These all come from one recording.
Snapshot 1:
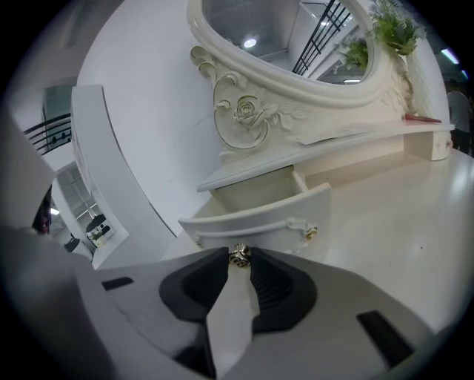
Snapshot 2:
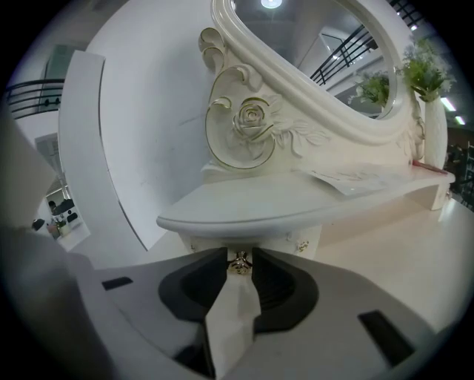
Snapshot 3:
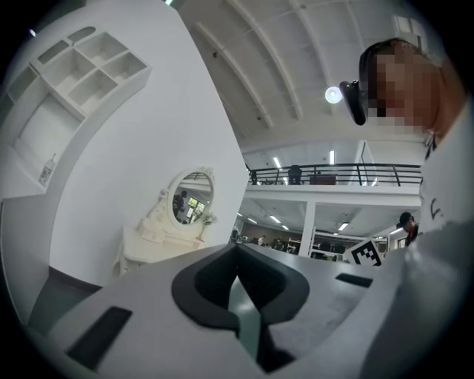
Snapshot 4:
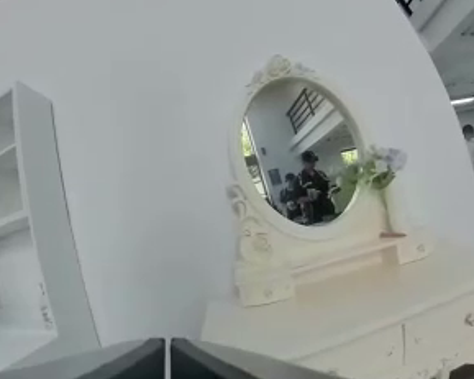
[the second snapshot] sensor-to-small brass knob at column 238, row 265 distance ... 105 mm
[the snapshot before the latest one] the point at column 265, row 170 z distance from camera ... 4158 mm
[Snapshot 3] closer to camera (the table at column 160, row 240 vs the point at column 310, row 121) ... The table at column 160, row 240
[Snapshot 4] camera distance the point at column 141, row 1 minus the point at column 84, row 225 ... 175 mm
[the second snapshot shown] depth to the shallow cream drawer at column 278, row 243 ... 106 mm
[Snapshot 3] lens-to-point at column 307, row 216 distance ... 2583 mm
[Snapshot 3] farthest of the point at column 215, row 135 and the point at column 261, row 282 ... The point at column 215, row 135
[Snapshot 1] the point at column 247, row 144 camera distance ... 247 mm
